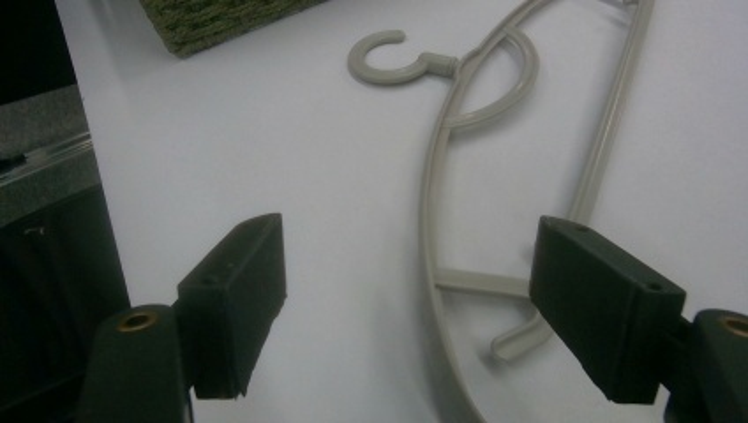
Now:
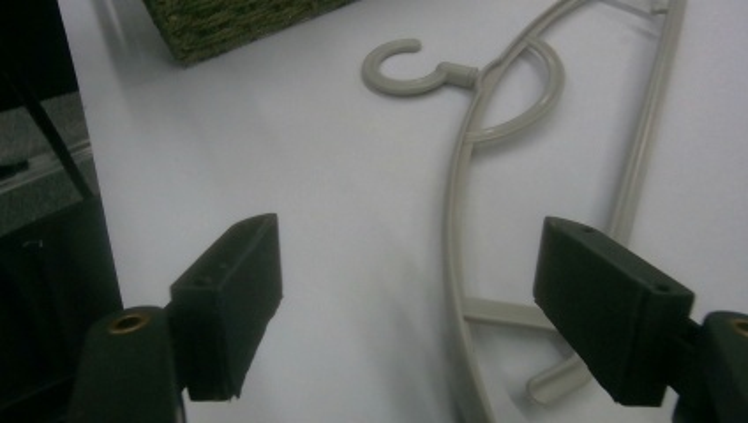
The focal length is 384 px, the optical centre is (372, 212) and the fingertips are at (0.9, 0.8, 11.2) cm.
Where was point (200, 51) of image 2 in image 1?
[192, 44]
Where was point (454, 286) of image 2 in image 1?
[428, 260]
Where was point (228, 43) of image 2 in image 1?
[220, 35]
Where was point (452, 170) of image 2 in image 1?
[430, 154]
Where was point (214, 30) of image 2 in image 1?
[206, 23]
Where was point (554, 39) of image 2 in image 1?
[531, 29]
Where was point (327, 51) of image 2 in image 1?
[315, 43]
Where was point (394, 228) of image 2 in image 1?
[375, 208]
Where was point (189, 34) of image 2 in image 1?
[182, 27]
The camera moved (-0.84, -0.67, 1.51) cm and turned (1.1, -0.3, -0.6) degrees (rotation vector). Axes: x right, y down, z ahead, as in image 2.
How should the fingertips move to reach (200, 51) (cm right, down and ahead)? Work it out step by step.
In image 1: (192, 44)
Lens distortion: small
Corrected for the turn = (192, 44) rotated by (-1.1, 0.3, 0.6) degrees = (198, 51)
Shift in x = 198 - 200 = -2 px, too small to triangulate
Depth by eye ~ 28.6 cm
Right of the camera = (x - centre x) * depth / focal length = (200 - 372) * 28.6 / 384 = -12.8 cm
Down from the camera = (y - centre y) * depth / focal length = (51 - 212) * 28.6 / 384 = -12.0 cm
Offset = (right, down, depth) - fingertips = (-12.8, -12.0, 28.6) - (0.9, 0.8, 11.2) = (-13.7, -12.8, 17.4) cm
Between the fingers? no
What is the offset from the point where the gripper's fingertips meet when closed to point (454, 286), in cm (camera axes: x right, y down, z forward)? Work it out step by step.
In image 1: (428, 260)
Lens distortion: small
Corrected for the turn = (428, 260) rotated by (-1.1, 0.3, 0.6) degrees = (430, 268)
Shift in x = 430 - 454 = -24 px
Pixels from centre = 430 - 372 = 58 px
Depth = (focal length * move right - pixels from centre * move ahead) / shift = (384 * (-0.84) - 58 * 1.51) / (-24) = (-322.56 - 87.58) / (-24) = -410.14 / (-24) = 17.1 cm
Right of the camera = (x - centre x) * depth / focal length = (454 - 372) * 17.1 / 384 = 3.7 cm
Down from the camera = (y - centre y) * depth / focal length = (286 - 212) * 17.1 / 384 = 3.3 cm
Offset = (right, down, depth) - fingertips = (3.7, 3.3, 17.1) - (0.9, 0.8, 11.2) = (2.8, 2.5, 5.9) cm
Between the fingers? no
